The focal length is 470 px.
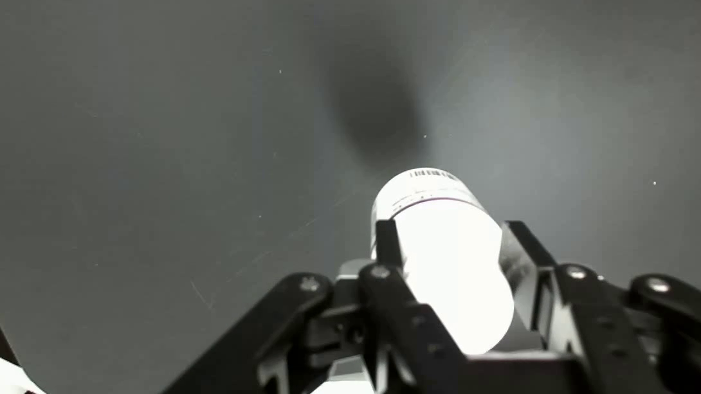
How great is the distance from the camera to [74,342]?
1.427 feet

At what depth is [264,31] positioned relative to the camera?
0.330 m

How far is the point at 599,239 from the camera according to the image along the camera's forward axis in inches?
13.90

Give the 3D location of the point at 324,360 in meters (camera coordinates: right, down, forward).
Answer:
(-0.006, 0.041, 0.119)

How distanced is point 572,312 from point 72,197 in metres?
0.394

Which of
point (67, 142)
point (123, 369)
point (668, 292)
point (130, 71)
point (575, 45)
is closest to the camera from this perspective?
point (668, 292)

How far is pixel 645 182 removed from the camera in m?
0.336

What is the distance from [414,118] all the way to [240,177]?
0.140 metres

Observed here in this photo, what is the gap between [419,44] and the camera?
322mm

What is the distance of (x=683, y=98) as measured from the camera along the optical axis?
0.316 m

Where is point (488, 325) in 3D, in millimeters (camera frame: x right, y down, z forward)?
(50, 47, 169)

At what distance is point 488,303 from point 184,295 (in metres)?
0.308

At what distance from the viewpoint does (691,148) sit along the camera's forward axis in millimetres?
325

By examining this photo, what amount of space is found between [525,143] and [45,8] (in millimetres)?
353

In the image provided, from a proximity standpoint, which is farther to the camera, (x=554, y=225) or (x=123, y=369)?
(x=123, y=369)

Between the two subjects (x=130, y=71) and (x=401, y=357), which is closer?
(x=401, y=357)

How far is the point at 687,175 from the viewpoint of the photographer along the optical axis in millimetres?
331

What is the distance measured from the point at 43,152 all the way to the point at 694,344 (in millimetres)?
422

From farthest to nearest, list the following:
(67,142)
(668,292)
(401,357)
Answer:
(67,142) → (668,292) → (401,357)

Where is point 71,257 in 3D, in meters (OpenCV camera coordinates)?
(-0.234, 0.051, 0.405)

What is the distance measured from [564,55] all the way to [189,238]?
31.3cm

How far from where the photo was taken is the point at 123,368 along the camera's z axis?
440 mm

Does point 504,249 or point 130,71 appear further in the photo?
point 130,71
